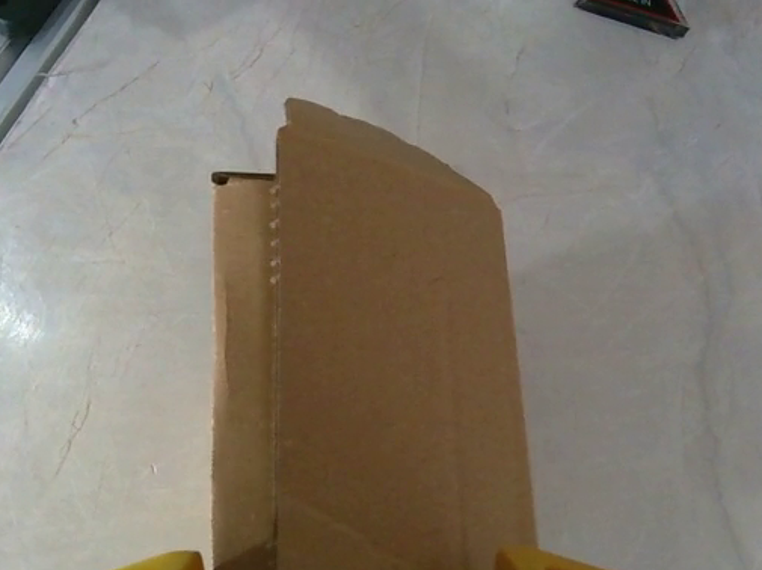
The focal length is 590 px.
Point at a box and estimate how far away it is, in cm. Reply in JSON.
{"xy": [377, 361], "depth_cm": 9.8}
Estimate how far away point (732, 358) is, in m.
0.30
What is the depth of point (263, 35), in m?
0.31
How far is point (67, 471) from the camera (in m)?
0.24
